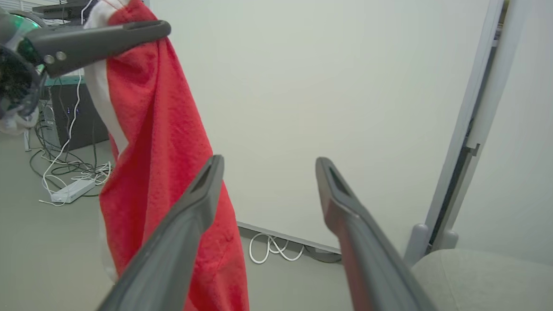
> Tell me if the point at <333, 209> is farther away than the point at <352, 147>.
No
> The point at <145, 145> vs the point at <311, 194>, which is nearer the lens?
Pretty sure it's the point at <145, 145>.
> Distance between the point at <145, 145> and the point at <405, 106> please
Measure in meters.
roughly 0.636 m
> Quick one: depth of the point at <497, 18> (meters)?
Roughly 0.498 m.
